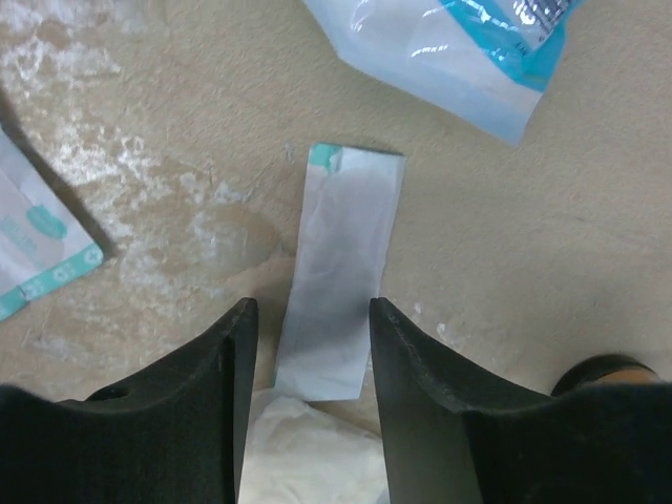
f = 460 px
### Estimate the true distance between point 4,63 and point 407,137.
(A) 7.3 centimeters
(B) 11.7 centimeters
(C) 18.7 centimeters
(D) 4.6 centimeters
(B) 11.7 centimeters

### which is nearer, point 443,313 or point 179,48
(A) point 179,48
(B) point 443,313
(A) point 179,48

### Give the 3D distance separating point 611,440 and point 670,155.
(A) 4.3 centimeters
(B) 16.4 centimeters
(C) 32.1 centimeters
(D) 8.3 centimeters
(B) 16.4 centimeters

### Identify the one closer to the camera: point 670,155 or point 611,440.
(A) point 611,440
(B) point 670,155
(A) point 611,440

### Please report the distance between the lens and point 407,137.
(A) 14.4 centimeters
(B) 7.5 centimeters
(A) 14.4 centimeters

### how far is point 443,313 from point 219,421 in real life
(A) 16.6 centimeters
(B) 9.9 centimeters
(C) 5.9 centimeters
(B) 9.9 centimeters

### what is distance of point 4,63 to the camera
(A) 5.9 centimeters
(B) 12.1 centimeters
(B) 12.1 centimeters

